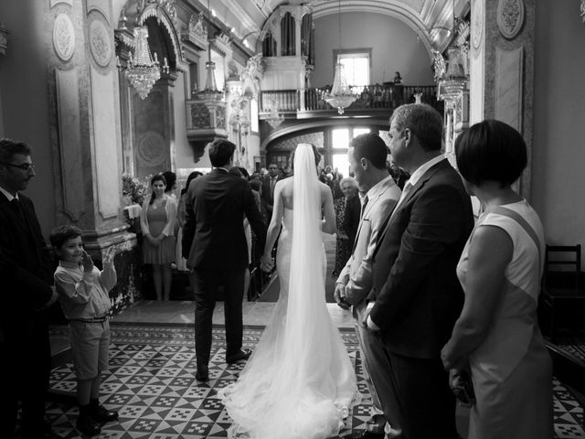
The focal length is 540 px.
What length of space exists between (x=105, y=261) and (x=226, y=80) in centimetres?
926

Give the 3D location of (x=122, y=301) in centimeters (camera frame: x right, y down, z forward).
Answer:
(-179, 86, 564)

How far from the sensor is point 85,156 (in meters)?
5.10

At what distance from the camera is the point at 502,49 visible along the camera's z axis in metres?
4.98

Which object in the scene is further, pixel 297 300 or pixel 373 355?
pixel 297 300

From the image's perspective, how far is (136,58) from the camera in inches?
280

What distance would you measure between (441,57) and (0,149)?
12.3m

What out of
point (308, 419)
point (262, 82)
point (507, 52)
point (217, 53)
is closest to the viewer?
point (308, 419)

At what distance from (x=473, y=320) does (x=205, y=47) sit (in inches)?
433

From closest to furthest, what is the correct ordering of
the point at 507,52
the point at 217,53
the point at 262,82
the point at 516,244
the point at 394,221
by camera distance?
the point at 516,244 < the point at 394,221 < the point at 507,52 < the point at 217,53 < the point at 262,82

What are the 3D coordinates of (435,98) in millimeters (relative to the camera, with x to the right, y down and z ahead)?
(4687, -3969, 17531)

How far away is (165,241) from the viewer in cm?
588

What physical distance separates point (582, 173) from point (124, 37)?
6.23 meters

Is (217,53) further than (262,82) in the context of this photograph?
No

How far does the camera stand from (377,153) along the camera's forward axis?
283cm

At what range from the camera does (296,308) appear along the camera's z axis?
375 cm

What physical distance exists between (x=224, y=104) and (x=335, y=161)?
10528 mm

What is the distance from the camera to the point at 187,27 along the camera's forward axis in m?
10.5

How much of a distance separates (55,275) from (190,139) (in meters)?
8.05

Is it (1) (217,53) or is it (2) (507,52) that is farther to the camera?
(1) (217,53)

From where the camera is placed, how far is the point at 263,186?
33.4 ft

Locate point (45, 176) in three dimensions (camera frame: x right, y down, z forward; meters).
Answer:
(-2.39, -0.41, 5.18)

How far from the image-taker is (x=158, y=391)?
12.3ft
